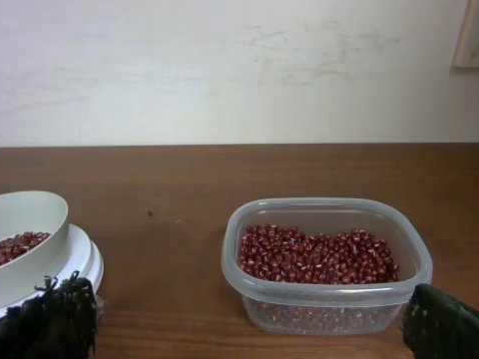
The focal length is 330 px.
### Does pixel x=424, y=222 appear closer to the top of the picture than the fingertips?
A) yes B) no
A

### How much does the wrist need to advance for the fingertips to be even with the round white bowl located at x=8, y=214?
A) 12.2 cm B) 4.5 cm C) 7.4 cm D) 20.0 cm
D

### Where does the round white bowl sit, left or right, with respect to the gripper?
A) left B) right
A

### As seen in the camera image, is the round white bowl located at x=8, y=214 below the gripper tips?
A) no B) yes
A

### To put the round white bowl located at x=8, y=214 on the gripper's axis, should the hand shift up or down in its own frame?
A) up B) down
B

